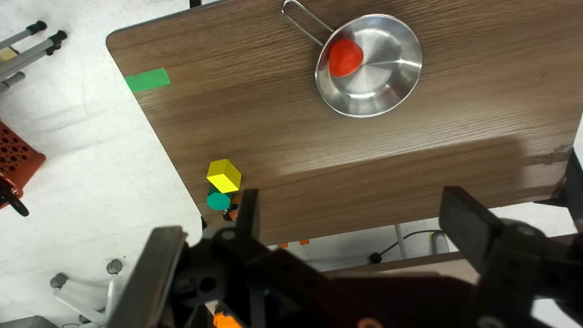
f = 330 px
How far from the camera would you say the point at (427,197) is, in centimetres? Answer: Around 58.3 centimetres.
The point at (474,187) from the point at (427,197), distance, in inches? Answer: Around 3.1 inches, point to point.
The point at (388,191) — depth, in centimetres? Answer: The camera is 57.5 centimetres from the point at (388,191).
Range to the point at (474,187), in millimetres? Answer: That's 572 millimetres.
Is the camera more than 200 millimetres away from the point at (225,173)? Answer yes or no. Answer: yes
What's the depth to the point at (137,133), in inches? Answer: I'd say 49.1 inches.
